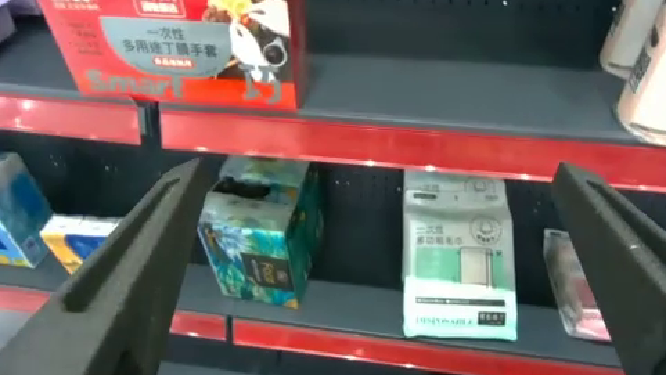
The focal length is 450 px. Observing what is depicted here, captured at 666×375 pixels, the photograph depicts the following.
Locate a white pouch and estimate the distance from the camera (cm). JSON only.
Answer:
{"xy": [461, 258], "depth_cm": 68.8}

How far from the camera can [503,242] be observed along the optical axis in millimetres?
693

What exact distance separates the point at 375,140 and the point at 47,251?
64.9 centimetres

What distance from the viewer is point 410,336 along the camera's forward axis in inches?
26.25

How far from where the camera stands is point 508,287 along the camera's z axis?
2.209ft

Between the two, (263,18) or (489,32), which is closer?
(263,18)

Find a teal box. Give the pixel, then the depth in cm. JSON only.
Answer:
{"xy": [258, 229], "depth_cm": 60.4}

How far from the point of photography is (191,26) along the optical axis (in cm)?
40.7

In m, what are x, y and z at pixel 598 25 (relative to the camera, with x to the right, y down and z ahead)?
(0.348, -0.212, 0.579)

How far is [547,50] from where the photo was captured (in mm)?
536

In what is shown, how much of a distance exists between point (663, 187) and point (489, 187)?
325 mm

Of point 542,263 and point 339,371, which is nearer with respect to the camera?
point 542,263

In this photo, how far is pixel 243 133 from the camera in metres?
0.452

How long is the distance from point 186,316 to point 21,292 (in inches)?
10.90

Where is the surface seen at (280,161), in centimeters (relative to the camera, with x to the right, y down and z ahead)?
(-7.9, -4.0, 69.3)

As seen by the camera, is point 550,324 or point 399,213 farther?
point 399,213

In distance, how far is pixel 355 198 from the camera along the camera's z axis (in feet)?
2.814

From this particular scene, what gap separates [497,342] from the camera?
0.664 metres

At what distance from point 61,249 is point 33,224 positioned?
130 mm
